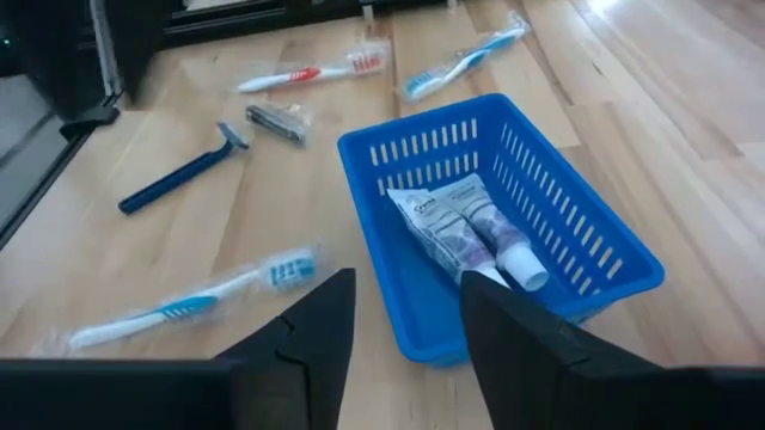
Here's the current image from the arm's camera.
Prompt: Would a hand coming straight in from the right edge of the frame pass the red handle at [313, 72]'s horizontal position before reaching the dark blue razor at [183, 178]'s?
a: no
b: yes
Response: b: yes

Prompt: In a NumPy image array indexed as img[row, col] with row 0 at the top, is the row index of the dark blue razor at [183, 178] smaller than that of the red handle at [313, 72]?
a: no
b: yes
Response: a: no

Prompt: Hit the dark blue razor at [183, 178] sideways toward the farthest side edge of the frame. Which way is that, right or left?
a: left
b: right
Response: b: right

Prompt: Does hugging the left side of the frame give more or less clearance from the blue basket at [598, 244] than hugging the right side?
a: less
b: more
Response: b: more

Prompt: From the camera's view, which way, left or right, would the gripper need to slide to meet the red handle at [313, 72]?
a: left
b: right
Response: a: left

